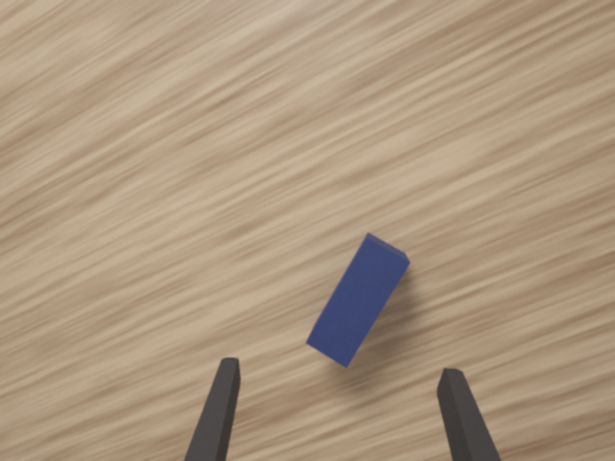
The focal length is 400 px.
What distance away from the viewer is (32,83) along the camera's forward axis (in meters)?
0.284

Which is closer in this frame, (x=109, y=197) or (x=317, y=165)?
(x=317, y=165)

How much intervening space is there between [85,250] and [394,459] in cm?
25.4

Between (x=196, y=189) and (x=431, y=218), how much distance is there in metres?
0.153

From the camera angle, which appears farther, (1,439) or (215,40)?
(1,439)

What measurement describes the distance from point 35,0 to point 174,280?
0.711ft

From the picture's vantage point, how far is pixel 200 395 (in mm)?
279

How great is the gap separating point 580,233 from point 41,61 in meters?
0.366

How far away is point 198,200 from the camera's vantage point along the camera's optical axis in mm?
269

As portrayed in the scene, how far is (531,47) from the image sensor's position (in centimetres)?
22.9

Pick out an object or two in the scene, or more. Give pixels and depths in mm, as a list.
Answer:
- block (357,300): 217 mm

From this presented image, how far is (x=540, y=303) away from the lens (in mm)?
238

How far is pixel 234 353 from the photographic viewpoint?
0.895ft

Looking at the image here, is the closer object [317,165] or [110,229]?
[317,165]

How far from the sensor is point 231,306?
0.889 feet

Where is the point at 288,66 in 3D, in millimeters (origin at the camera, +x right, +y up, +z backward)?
(-12, 103, -253)

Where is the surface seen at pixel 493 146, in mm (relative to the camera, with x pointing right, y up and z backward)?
(109, 49, -236)

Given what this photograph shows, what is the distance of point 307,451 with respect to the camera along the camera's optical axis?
0.269 metres
